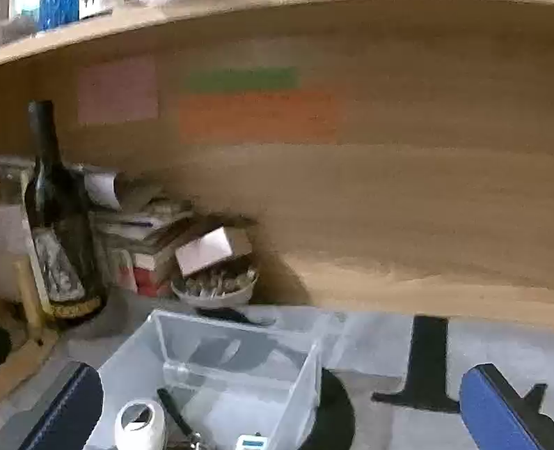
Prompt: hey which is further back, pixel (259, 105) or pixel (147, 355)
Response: pixel (259, 105)

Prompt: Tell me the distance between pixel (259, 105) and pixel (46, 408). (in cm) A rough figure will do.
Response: 46 cm

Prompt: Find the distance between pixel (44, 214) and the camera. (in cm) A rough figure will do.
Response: 42 cm

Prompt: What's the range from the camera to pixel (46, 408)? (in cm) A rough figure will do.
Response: 8 cm

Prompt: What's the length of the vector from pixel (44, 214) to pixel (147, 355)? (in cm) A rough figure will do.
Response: 19 cm

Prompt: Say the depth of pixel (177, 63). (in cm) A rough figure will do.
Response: 51 cm

